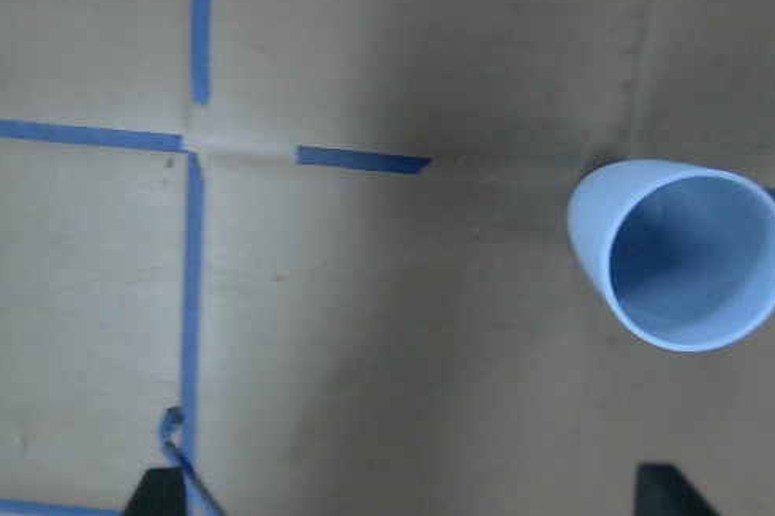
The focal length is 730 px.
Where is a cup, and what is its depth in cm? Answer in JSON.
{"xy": [680, 244], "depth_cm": 38.2}
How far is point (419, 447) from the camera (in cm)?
44.4
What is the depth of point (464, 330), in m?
0.43
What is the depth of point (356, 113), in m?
0.40
